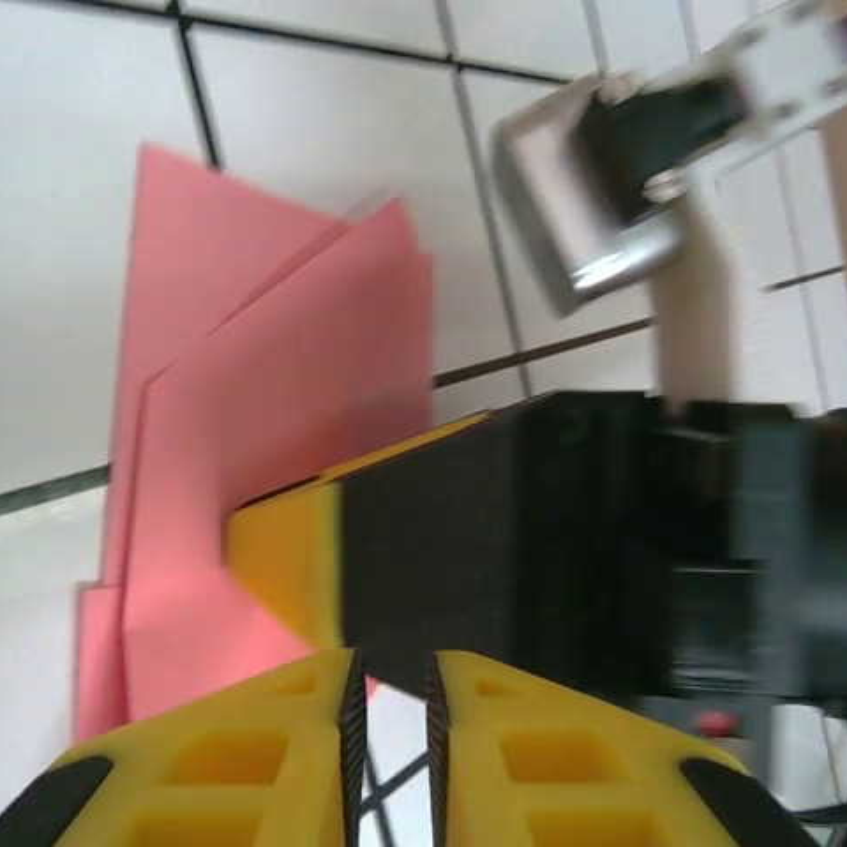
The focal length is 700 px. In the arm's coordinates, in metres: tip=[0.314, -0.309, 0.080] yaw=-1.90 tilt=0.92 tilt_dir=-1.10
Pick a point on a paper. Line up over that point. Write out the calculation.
Paper: pixel (267, 389)
Where the gripper would land: (161, 627)
Gap right in the picture ≈ 0.024 m
Gap up in the picture ≈ 0.055 m
Picture right, in the arm's axes = (cos(yaw), sin(yaw)) = (cos(-1.90), sin(-1.90)) = (-0.323, -0.946)
Picture up, in the arm's axes = (-sin(yaw), cos(yaw)) = (0.946, -0.323)
Move = gap right × picture right + gap up × picture up = 0.024 × (-0.323, -0.946) + 0.055 × (0.946, -0.323) = (0.044, -0.040) m
Target = tip + move = (0.314, -0.309) + (0.044, -0.040) = (0.358, -0.349) m
Length of the move = √(0.044² + (-0.040)²) = 0.059 m
Lined up before the move (within 0.02 m)? 0.059 ≥ 0.02, so no
